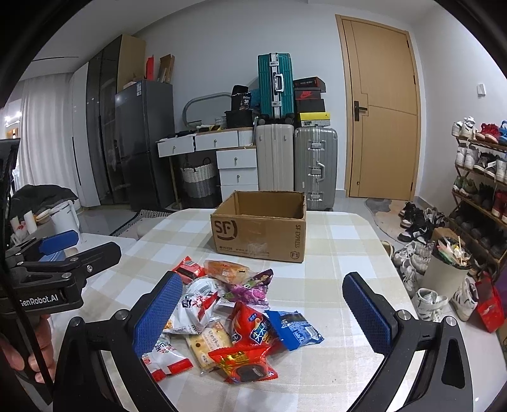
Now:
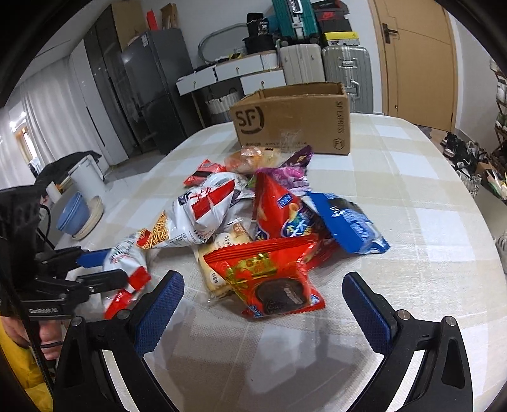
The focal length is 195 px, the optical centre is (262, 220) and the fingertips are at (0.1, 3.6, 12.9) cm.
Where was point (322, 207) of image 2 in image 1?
[275, 322]
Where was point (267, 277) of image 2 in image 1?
[243, 363]
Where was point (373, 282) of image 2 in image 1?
[308, 362]
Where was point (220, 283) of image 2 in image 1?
[209, 362]
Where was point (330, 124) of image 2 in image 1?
[290, 241]
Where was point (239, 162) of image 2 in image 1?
[217, 272]
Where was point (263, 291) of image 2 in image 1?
[241, 370]
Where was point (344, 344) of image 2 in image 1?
[287, 398]
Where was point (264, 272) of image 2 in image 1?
[241, 361]
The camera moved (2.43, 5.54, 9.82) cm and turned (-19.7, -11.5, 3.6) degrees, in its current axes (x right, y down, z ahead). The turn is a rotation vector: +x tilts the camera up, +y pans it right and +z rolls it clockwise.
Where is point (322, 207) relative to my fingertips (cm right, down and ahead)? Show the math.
In image 1: (275, 322)
Lens distortion: too large to triangulate
Estimated depth ≈ 14.7 cm
Right of the camera ≈ 4.7 cm
Down from the camera ≈ -1.0 cm
From the fingertips = (right, down, depth) − fingertips = (4.7, -1.0, 14.7) − (0.1, 3.6, 12.9) = (4.6, -4.6, 1.8) cm
Between the fingers? no
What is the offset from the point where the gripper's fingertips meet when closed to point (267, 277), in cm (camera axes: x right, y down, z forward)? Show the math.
In image 1: (243, 363)
Lens distortion: too large to triangulate
Estimated depth ≈ 11.6 cm
Right of the camera = (x − centre x) × depth ÷ focal length = (267 − 262) × 11.6 ÷ 195 = 0.3 cm
Down from the camera = (y − centre y) × depth ÷ focal length = (277 − 220) × 11.6 ÷ 195 = 3.4 cm
From the fingertips = (right, down, depth) − fingertips = (0.3, 3.4, 11.6) − (0.1, 3.6, 12.9) = (0.2, -0.2, -1.3) cm
Between the fingers? yes
